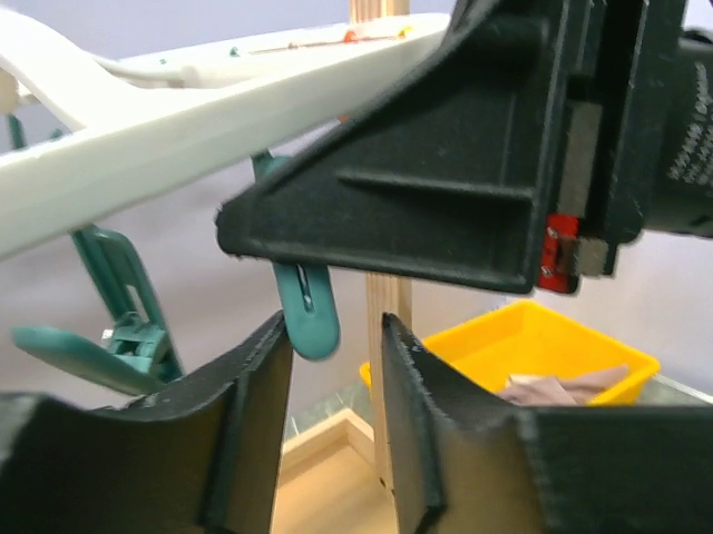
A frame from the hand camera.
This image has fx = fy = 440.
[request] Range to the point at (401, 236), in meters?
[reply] 0.117
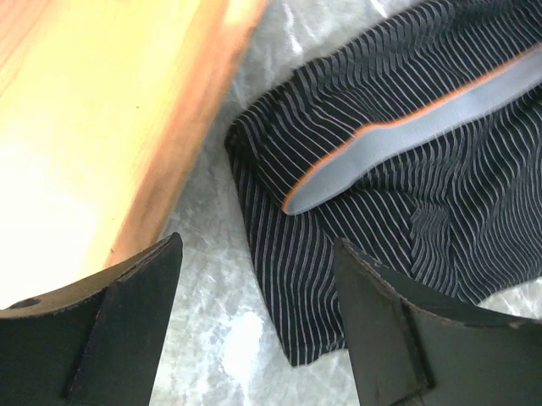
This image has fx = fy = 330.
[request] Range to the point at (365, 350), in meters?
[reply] 0.102
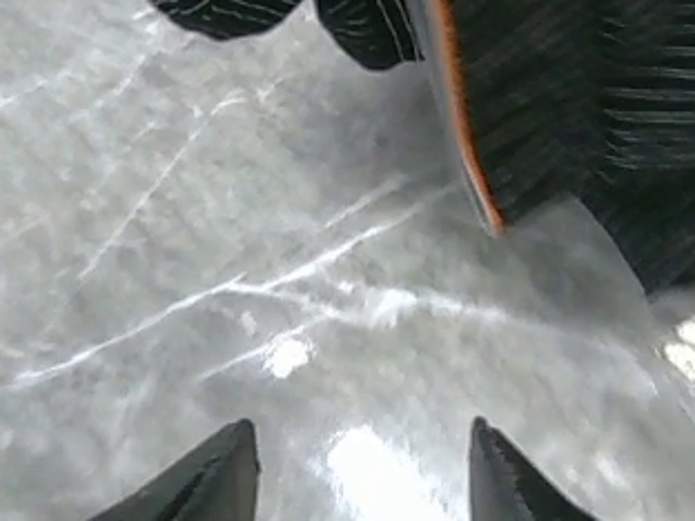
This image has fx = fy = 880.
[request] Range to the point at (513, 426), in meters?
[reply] 0.273
